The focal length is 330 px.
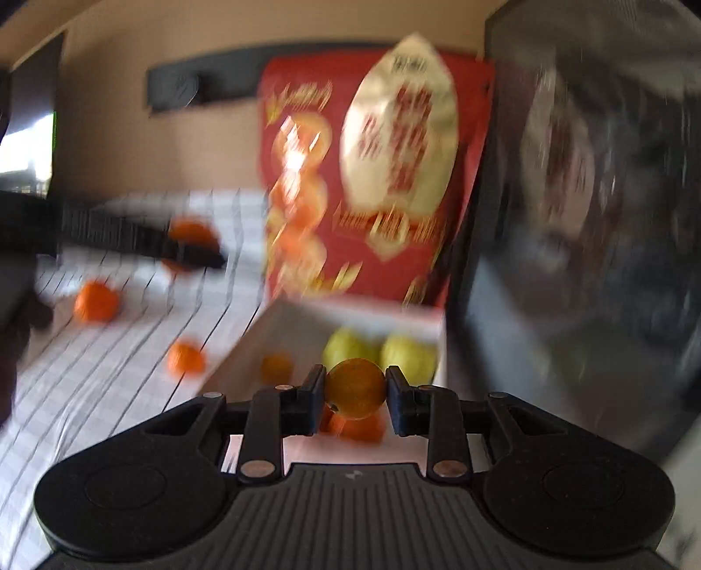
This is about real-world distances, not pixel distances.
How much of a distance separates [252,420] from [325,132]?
1.082 ft

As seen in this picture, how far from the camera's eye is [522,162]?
0.300 m

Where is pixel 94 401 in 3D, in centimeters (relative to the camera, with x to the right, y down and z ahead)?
(-30.9, 12.7, 28.3)

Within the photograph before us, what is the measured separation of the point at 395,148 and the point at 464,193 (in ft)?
0.292

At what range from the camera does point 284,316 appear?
39.5cm

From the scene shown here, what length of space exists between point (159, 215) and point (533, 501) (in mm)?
608

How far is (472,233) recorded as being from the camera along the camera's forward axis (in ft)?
1.278

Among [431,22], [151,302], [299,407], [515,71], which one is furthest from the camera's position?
[151,302]

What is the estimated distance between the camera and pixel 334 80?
308 millimetres

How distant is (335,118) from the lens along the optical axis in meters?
0.319

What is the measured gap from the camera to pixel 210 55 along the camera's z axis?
0.349 metres

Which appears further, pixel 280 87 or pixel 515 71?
pixel 280 87

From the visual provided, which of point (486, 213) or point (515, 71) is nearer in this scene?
point (515, 71)

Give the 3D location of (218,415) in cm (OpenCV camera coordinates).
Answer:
(-3.6, 3.2, 7.7)

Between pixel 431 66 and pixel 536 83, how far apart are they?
0.114 m

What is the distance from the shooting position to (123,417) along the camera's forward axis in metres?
0.274

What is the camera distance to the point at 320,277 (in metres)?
0.397

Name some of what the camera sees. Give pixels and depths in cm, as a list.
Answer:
- pink box [289,325]: 40.1 cm
- checked cloth [110,373]: 32.7 cm
